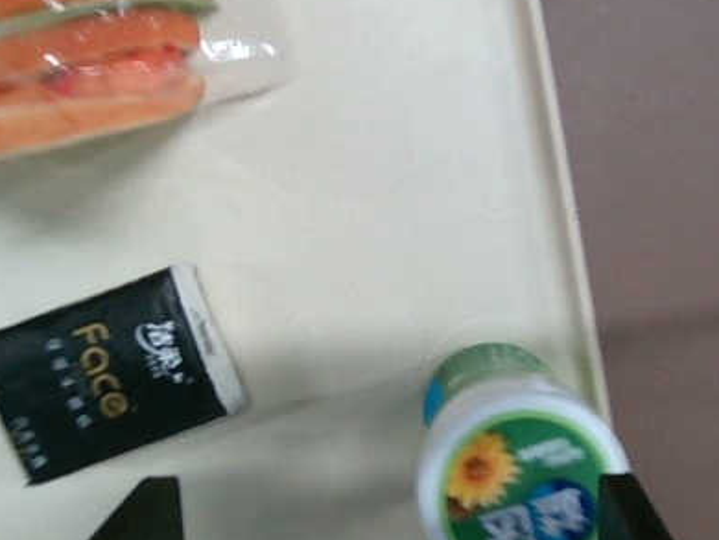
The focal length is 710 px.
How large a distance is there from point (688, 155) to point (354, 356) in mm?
144

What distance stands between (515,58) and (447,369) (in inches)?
4.51

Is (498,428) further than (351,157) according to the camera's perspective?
No

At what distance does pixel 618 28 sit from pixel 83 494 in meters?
0.264

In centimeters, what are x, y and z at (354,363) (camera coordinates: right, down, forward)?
(-0.1, 3.5, 26.7)

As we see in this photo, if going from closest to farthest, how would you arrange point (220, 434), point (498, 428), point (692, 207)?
point (498, 428) → point (692, 207) → point (220, 434)

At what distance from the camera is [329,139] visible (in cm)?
26.0

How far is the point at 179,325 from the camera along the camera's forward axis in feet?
0.796

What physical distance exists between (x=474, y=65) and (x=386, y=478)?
156 mm

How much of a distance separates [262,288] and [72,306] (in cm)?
6.3

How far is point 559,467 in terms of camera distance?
186mm

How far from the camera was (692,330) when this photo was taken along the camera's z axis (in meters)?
0.254

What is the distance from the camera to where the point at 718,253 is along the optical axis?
250 mm

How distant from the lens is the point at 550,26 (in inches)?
9.83

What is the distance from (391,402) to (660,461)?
0.104 m

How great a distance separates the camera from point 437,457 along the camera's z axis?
0.616ft

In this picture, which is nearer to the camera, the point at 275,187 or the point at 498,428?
the point at 498,428

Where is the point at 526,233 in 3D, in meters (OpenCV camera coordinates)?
(0.061, -0.014, 0.255)

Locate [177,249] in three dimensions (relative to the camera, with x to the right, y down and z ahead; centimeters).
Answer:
(-6.6, -0.8, 26.9)

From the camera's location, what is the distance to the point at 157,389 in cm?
24.5

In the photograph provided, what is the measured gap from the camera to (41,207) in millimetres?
273

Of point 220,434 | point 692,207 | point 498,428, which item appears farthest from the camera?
point 220,434
